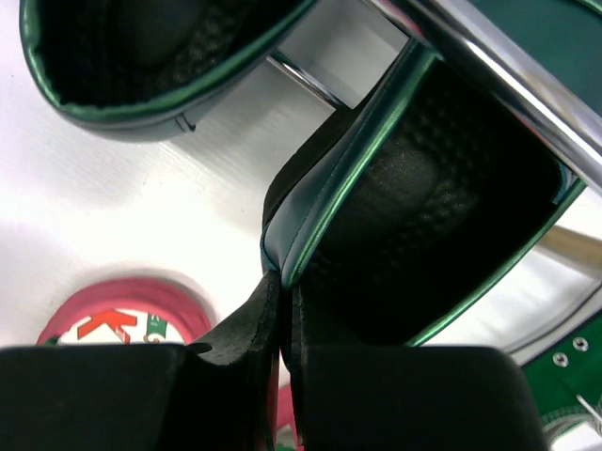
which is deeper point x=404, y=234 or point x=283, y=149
point x=283, y=149

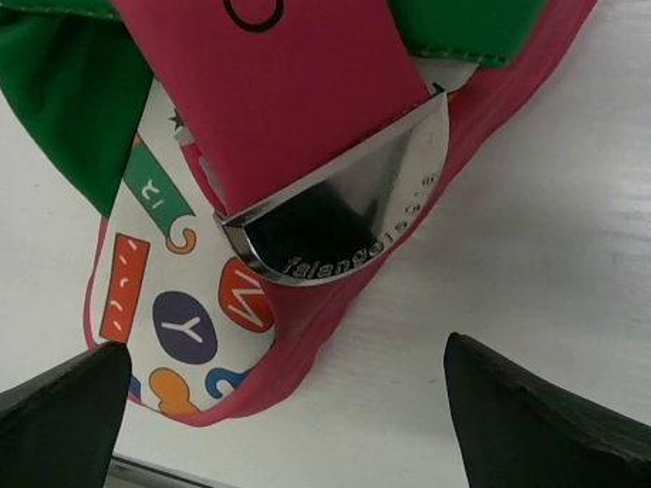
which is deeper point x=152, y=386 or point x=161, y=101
point x=152, y=386

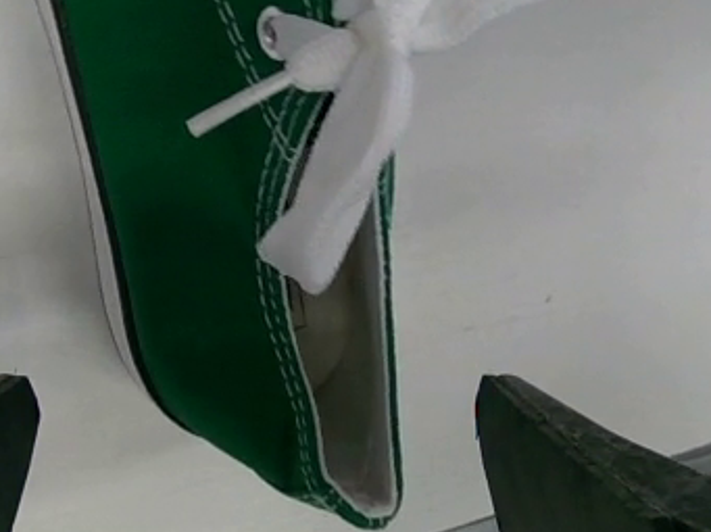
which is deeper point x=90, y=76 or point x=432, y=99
point x=432, y=99

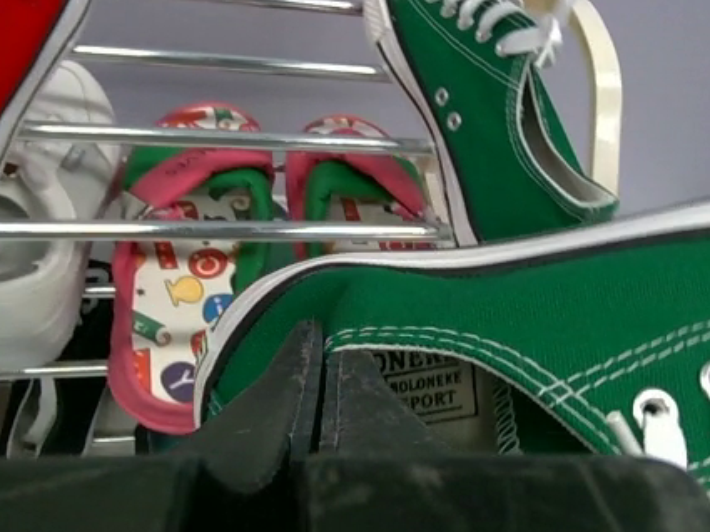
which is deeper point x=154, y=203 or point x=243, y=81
point x=243, y=81

